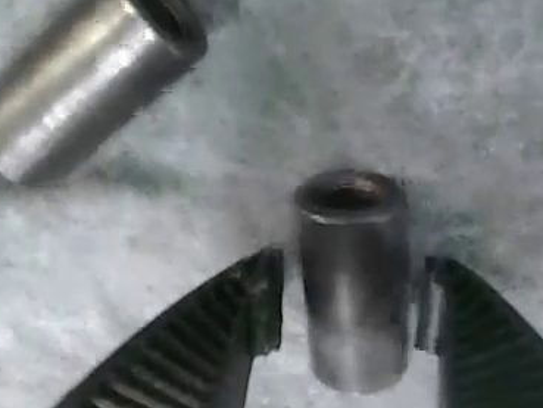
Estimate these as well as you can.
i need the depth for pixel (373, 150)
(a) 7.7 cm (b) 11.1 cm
(b) 11.1 cm
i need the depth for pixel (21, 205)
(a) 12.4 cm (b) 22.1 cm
(a) 12.4 cm
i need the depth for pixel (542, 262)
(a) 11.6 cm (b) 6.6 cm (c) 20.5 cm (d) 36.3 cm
(a) 11.6 cm
